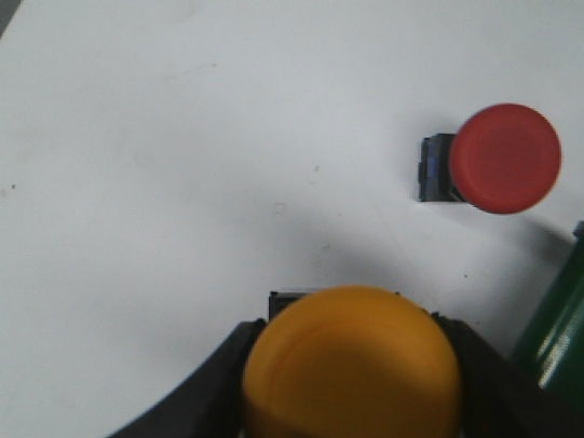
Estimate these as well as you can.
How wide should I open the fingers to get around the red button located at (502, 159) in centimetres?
3.6 cm.
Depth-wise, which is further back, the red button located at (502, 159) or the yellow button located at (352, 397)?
The red button.
